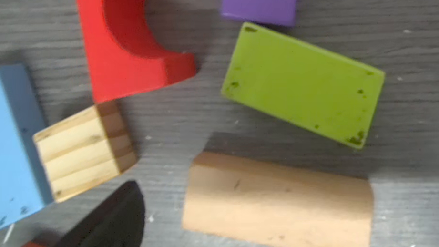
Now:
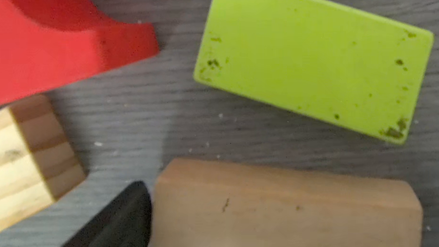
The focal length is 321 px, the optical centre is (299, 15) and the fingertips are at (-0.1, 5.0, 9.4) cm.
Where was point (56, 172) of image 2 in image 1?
[121, 154]
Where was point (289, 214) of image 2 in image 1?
[281, 195]
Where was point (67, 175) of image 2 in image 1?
[127, 157]
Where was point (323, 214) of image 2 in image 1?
[305, 196]
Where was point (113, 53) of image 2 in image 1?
[171, 74]
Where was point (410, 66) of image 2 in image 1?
[367, 94]
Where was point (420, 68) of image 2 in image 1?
[375, 97]
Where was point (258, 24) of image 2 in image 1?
[266, 60]
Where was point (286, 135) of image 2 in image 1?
[283, 140]
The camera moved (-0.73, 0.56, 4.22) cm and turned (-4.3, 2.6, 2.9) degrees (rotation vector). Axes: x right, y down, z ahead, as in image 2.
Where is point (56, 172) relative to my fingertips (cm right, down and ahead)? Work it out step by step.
Match in image 1: (121, 154)
Lens distortion: small
Without the rotation = (121, 154) rotated by (4.3, -2.6, -2.9) degrees = (114, 138)
Parallax in x = 114 - 56 = 58 px
Pixels from centre = 114 - 299 = -185 px
Depth = (focal length × move right - pixels from centre × move ahead) / parallax = (321 × (-0.73) - (-185) × 4.22) / 58 = (-234.33 - (-780.7)) / 58 = 546.37 / 58 = 9.4 cm
Right of the camera ≈ -7.2 cm
Down from the camera ≈ 4.3 cm
From the fingertips = (right, down, depth) - fingertips = (-7.2, 4.3, 9.4) - (-0.1, 5.0, 9.4) = (-7.1, -0.7, 0.0) cm
Is that point where the fingertips would close? no
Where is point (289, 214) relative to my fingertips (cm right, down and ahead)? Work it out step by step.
Match in image 1: (281, 195)
Lens distortion: small
Without the rotation = (281, 195) rotated by (4.3, -2.6, -2.9) degrees = (276, 166)
Parallax in y = 166 - 214 = -48 px
Pixels from centre = 166 - 15 = 151 px
Depth = (focal length × move down - pixels from centre × move ahead) / parallax = (321 × 0.56 - 151 × 4.22) / (-48) = (179.76 - 637.22) / (-48) = -457.46 / (-48) = 9.5 cm
Right of the camera ≈ -0.3 cm
Down from the camera ≈ 5.5 cm
From the fingertips = (right, down, depth) - fingertips = (-0.3, 5.5, 9.5) - (-0.1, 5.0, 9.4) = (-0.2, 0.5, 0.1) cm
Is that point where the fingertips would close? yes
